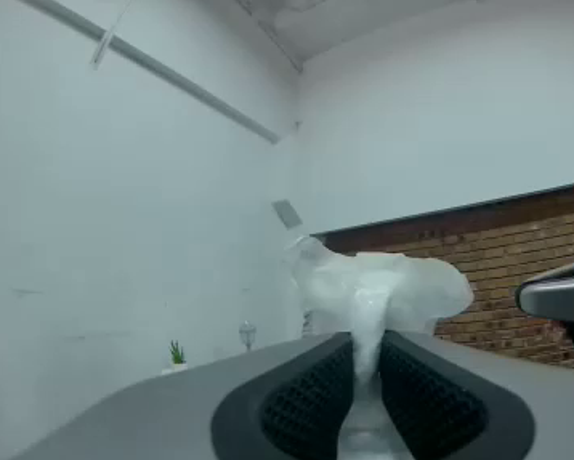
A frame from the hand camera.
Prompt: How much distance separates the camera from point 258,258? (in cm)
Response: 177.0 cm

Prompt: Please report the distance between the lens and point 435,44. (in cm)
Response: 140.8 cm

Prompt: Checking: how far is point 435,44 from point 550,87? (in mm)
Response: 1002 mm

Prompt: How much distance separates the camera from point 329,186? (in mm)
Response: 1915 mm

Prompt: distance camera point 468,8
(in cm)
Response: 120.7 cm

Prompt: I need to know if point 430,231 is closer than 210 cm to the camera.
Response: yes

